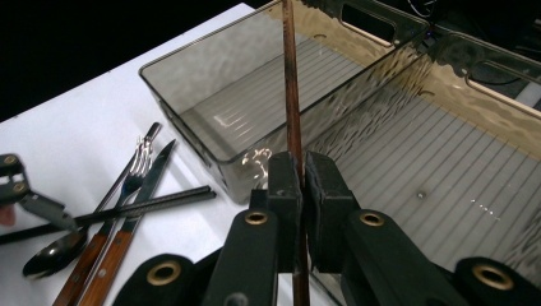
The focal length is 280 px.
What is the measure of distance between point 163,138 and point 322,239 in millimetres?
285

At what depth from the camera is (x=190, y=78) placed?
0.318m

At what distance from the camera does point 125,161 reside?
0.305m

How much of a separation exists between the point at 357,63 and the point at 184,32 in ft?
0.902

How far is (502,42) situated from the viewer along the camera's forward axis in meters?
1.240

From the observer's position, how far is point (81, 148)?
321mm

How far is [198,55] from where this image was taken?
305mm

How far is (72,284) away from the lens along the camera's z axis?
22.3 cm

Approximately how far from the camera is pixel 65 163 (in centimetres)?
30.9

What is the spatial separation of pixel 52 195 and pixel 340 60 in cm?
37.1

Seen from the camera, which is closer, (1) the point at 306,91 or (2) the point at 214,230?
(2) the point at 214,230

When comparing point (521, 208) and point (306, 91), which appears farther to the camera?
point (306, 91)

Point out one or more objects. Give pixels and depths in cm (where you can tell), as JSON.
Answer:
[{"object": "fork", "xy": [130, 179], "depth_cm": 28.6}, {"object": "brown chopstick", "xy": [290, 83]}, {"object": "dark spoon", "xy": [46, 255], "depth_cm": 23.5}]

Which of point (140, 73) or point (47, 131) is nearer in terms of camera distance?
point (140, 73)

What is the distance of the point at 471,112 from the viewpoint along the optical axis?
29.5 centimetres

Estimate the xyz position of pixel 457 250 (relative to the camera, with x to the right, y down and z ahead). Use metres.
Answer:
(0.151, 0.079, 0.222)

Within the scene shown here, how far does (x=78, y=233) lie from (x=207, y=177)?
0.126 metres

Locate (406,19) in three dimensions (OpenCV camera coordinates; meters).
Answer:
(0.146, -0.143, 0.295)
